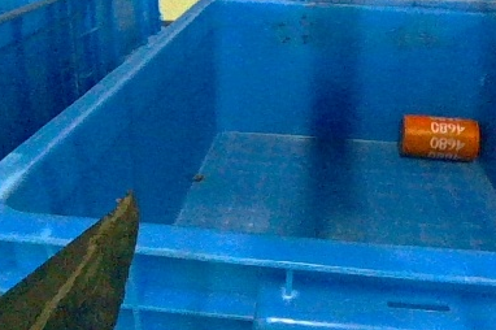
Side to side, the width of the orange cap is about 4 cm.
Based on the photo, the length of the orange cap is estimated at 8 cm.
